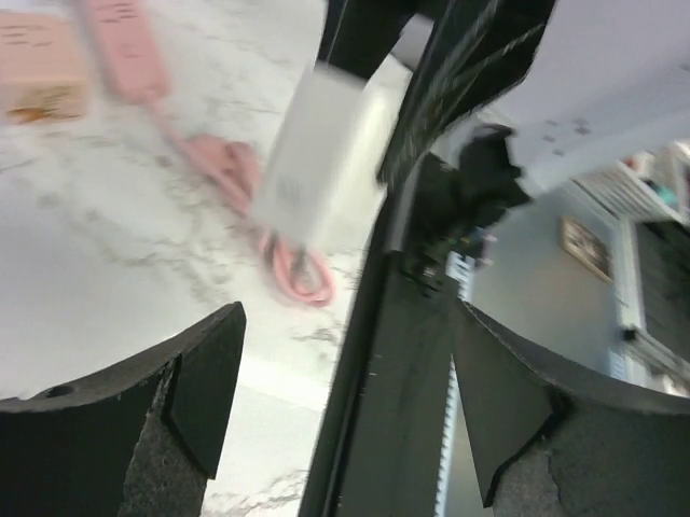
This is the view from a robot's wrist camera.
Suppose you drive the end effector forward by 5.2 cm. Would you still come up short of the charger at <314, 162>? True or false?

false

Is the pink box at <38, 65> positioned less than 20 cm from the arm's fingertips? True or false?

false

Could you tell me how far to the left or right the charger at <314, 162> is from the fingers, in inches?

0.4 in to the left

